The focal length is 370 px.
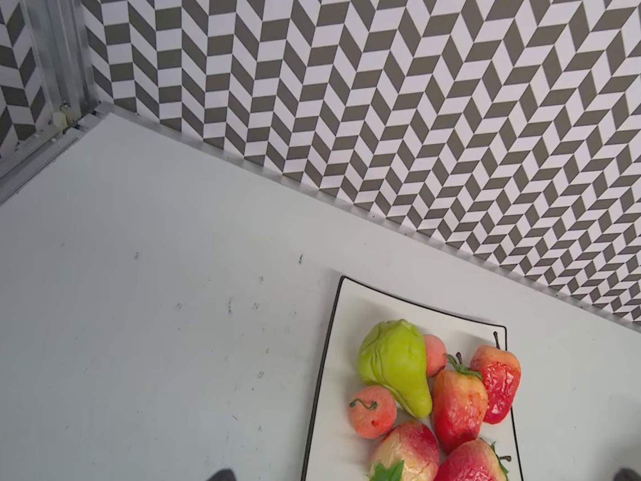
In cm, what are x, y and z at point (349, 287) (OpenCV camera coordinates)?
(3.9, 5.5, 44.8)

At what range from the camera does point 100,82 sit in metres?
0.531

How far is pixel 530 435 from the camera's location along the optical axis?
0.373 meters

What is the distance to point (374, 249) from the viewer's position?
48.4 cm

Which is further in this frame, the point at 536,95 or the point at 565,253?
the point at 565,253

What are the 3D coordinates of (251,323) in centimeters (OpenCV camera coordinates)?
(-6.3, 7.9, 39.1)

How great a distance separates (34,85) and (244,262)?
275 mm

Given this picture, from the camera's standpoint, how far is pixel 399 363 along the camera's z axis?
0.333 m

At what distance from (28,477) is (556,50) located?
21.57 inches

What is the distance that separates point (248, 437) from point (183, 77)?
1.249ft

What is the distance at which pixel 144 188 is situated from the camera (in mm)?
470

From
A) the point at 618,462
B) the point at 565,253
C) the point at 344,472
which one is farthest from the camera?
the point at 565,253

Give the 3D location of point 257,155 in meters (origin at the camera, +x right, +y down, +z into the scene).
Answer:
(-0.075, -0.102, 0.540)

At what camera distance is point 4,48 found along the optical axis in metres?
0.444

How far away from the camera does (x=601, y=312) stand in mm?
555

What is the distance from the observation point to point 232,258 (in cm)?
43.1

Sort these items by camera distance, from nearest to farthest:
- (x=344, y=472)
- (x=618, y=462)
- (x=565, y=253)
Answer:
(x=344, y=472)
(x=618, y=462)
(x=565, y=253)

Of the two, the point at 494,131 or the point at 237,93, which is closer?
the point at 494,131

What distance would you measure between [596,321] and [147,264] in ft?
2.050

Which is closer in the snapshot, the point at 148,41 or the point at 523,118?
the point at 523,118

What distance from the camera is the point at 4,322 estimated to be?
350 mm

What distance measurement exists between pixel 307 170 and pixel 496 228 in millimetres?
282

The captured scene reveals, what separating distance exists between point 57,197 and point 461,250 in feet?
1.583
